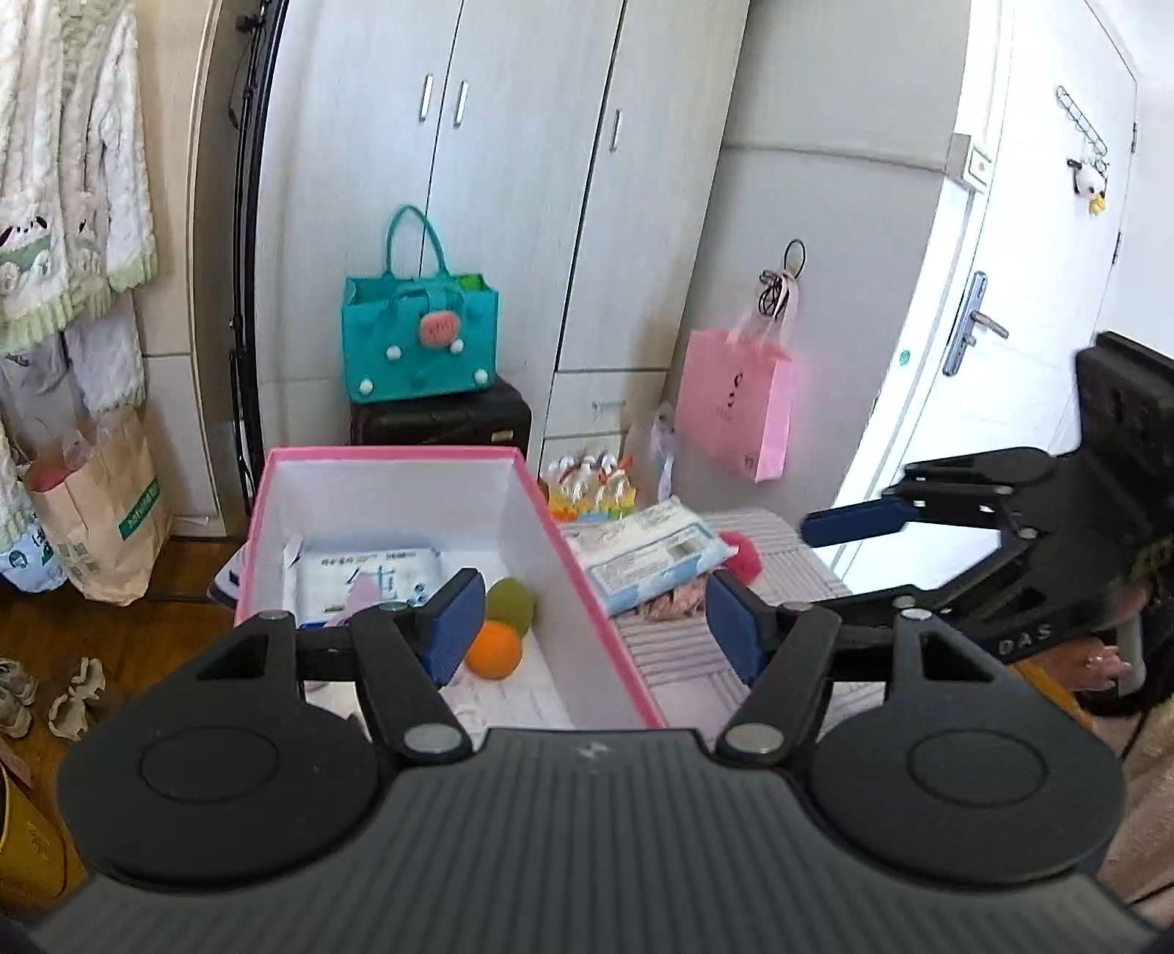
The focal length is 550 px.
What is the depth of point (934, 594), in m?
0.159
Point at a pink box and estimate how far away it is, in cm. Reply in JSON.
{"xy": [580, 590], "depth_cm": 32.7}
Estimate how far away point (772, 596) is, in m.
0.517
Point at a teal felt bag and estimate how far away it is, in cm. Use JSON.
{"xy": [419, 346], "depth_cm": 95.4}
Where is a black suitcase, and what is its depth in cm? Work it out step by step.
Pixel: (441, 423)
Edge pixels: (351, 406), (532, 416)
Size in pixels = √((532 − 351)² + (416 − 406)²) = 181 px
True size ≈ 36.3 cm
Depth = focal length × true size / size in pixels = 550 × 36.3 / 181 = 110.3 cm
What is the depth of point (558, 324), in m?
1.274
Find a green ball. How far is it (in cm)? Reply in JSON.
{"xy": [512, 604], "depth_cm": 38.7}
